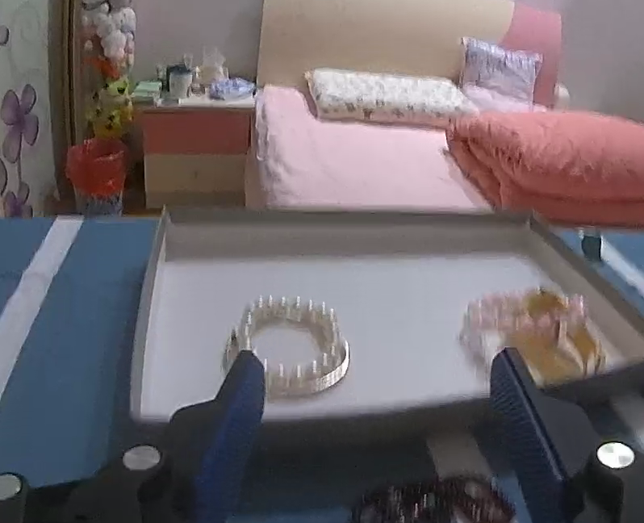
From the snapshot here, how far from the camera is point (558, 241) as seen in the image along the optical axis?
0.391 m

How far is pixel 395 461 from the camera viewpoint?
22.9 centimetres

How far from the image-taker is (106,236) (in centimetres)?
38.5

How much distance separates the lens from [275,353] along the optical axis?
29.1cm

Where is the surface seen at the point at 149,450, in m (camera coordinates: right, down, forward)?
(-0.031, 0.034, 0.080)

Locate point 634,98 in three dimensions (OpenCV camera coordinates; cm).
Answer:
(183.1, -96.1, 239.6)

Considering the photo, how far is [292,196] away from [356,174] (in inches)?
9.13

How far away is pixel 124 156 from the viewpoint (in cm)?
182.7

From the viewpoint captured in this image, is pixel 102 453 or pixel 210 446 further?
pixel 102 453

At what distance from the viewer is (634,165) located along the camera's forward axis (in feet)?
3.795

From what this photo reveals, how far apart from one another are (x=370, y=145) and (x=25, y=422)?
1464mm

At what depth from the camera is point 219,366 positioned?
27.6 centimetres

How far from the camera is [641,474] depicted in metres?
0.063

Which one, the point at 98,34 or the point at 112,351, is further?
the point at 98,34

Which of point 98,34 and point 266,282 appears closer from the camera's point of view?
point 266,282

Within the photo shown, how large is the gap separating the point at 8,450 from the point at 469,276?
34.3 centimetres

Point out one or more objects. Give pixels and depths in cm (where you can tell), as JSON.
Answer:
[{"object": "pink bead bracelet", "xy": [491, 321]}, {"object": "pearl bracelet", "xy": [286, 350]}, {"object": "dark red bead string", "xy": [412, 520]}, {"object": "shallow grey tray", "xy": [149, 295], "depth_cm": 28.5}]

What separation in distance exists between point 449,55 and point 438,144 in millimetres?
696
